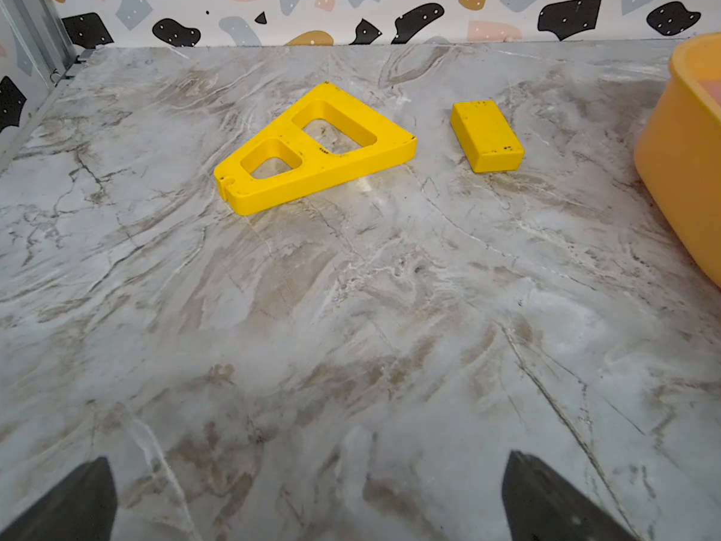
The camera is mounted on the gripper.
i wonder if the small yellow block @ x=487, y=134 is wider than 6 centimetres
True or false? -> False
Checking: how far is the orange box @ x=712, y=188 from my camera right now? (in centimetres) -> 19.3 centimetres
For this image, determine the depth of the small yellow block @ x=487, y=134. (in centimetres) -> 27.0 centimetres
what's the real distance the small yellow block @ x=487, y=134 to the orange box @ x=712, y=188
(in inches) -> 4.5 inches
